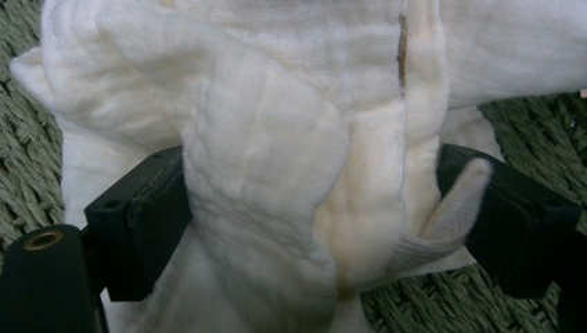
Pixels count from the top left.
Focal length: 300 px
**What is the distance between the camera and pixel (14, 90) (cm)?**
11.4cm

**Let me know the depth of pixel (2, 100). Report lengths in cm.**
11.4cm

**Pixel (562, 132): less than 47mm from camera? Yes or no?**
No

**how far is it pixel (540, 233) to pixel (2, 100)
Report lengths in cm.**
17.4cm

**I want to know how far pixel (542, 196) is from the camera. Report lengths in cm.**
6.3cm

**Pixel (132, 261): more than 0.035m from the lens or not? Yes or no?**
Yes

